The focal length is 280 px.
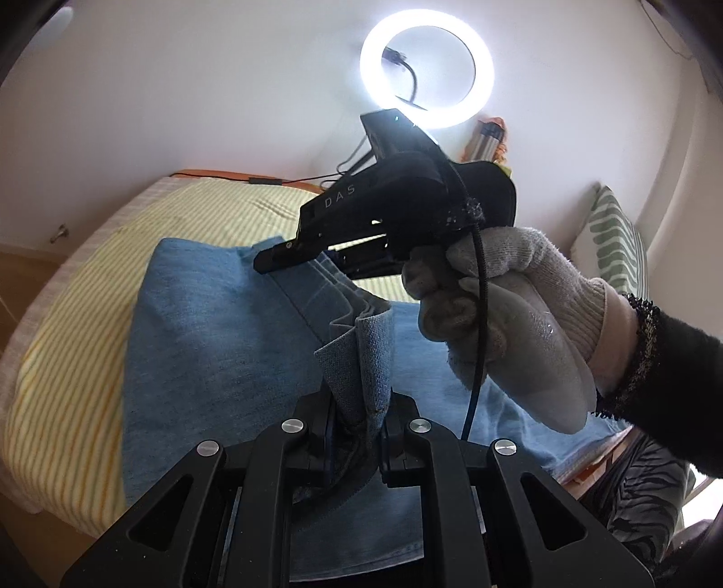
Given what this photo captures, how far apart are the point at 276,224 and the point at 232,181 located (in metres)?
0.189

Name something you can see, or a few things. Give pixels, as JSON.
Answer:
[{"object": "jeans", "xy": [217, 335]}, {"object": "ring light", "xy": [427, 73]}, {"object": "bed", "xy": [77, 317]}]

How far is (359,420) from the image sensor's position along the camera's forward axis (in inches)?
3.48

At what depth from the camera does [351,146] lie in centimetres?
55.4

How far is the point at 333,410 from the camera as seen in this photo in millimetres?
86

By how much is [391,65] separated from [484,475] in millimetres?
644

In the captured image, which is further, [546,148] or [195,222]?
[546,148]

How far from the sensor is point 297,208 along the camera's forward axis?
44.2 cm

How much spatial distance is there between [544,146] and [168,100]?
97.9 centimetres

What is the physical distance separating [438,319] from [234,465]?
0.351 ft

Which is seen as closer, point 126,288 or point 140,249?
point 126,288

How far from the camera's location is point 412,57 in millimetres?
430

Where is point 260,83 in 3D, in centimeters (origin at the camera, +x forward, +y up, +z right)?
(42.4, 42.7, -20.0)

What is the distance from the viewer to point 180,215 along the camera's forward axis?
336 millimetres

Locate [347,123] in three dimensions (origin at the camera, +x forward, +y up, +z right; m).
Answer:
(0.519, 0.364, -0.027)

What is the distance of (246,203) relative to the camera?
40.8 centimetres

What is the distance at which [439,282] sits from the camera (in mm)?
138
